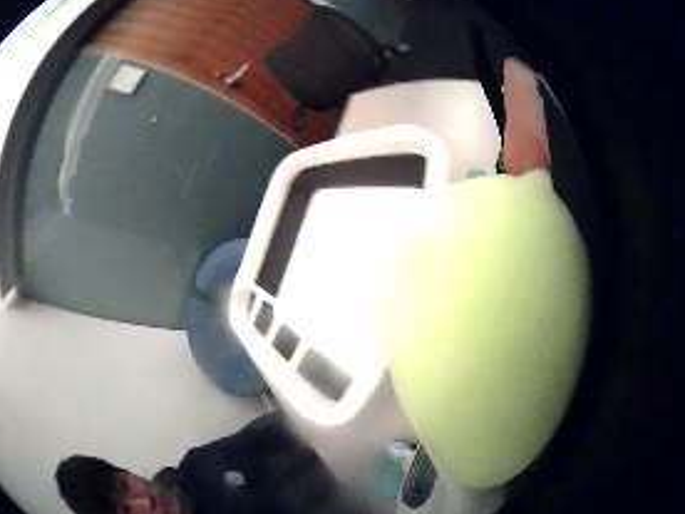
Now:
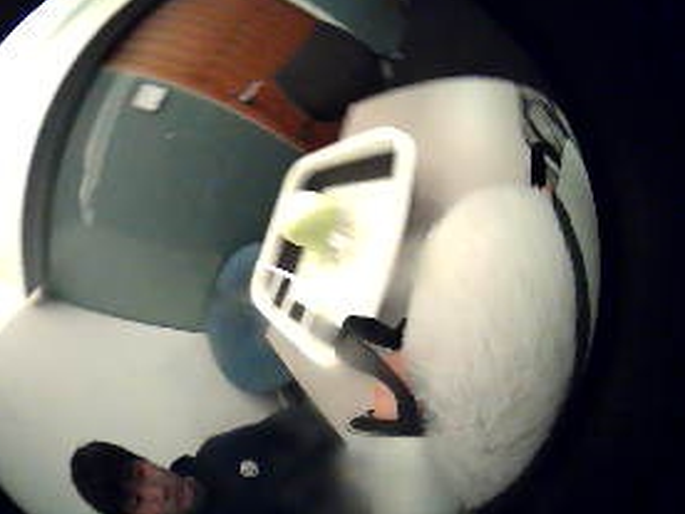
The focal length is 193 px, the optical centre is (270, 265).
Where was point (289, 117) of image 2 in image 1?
[278, 104]
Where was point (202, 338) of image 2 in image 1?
[182, 337]
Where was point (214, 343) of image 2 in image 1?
[195, 343]
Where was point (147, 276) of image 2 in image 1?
[124, 273]
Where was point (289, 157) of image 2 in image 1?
[276, 148]
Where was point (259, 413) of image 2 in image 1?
[244, 415]
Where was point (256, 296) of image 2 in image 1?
[234, 318]
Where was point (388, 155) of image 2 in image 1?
[405, 162]
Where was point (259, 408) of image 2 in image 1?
[244, 410]
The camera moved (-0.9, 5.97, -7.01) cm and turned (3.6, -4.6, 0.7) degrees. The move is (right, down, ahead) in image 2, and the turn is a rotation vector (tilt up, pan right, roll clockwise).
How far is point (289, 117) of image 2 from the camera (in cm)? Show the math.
In image 1: (278, 104)
Lens distortion: too large to triangulate
Estimated depth ≈ 124.2 cm
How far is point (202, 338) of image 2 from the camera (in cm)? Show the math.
In image 1: (182, 337)
Lens distortion: too large to triangulate
Estimated depth ≈ 156.4 cm
